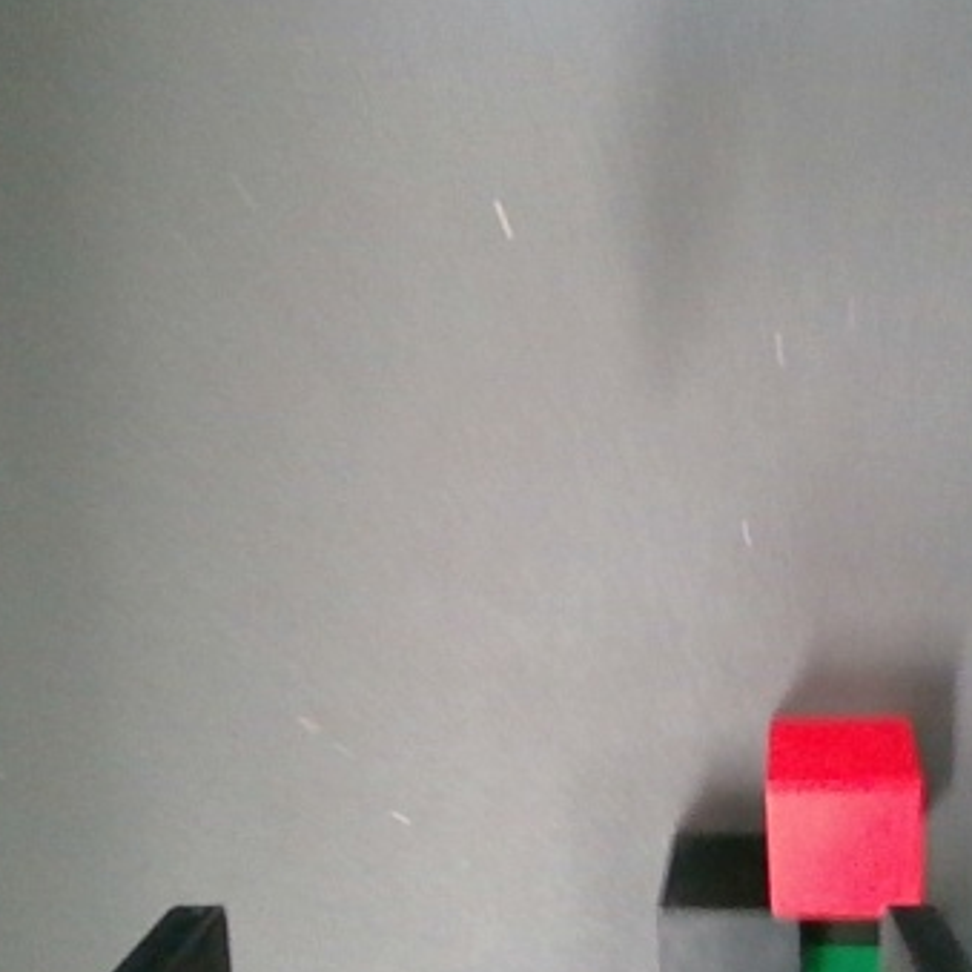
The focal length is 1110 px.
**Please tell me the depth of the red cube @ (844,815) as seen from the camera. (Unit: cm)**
Estimated at 23.7 cm.

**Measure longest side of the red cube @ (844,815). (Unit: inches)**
I make the red cube @ (844,815) about 1.9 in.

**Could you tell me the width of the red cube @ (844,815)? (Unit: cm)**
3.4 cm or so.

